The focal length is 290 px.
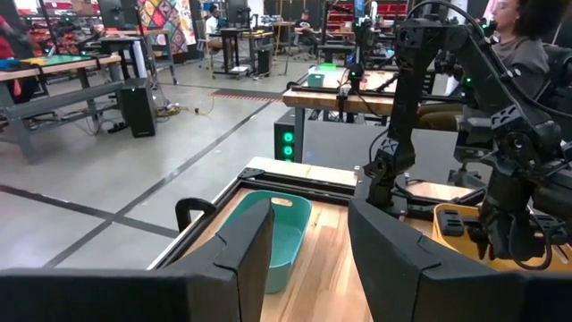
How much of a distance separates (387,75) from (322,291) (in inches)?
75.27

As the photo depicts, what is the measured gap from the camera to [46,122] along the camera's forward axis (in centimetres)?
332.6

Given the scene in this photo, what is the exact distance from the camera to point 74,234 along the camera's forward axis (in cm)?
192.0

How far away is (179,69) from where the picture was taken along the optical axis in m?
6.72

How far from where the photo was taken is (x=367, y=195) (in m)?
0.73

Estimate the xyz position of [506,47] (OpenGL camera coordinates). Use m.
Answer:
(1.310, 0.691, -1.716)

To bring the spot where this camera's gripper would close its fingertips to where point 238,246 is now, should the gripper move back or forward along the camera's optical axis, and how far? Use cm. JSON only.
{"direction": "back", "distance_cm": 4.2}

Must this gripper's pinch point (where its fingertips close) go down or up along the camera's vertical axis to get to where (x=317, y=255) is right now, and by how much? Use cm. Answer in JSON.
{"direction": "down", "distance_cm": 16.5}

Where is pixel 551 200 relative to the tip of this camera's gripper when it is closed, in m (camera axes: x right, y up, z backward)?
(0.352, -0.032, -0.283)

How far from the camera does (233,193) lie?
76.1cm

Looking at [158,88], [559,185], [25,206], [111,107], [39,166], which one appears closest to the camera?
[559,185]

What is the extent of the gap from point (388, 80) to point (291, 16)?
15.495ft

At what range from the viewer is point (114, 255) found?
174.7cm

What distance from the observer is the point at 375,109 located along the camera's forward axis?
161.7 centimetres

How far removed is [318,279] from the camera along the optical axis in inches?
20.67

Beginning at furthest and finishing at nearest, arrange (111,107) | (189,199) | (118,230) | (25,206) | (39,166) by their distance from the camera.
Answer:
(111,107) > (39,166) > (25,206) > (118,230) > (189,199)

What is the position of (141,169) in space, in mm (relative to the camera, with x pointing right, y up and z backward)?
(-1394, -59, -2751)

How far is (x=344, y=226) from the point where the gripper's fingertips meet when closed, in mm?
573

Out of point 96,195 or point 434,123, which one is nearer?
point 434,123

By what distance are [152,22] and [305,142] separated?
5.12m

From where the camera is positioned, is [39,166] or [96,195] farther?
[39,166]

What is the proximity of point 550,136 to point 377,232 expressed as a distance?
477 mm

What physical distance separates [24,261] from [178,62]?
18.251 ft

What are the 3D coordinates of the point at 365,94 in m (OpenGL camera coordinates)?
(0.467, 0.411, -1.728)

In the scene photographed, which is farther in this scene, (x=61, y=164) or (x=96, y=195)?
(x=61, y=164)

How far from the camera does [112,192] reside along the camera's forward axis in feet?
7.84

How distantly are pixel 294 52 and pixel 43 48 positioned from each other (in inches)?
177.17
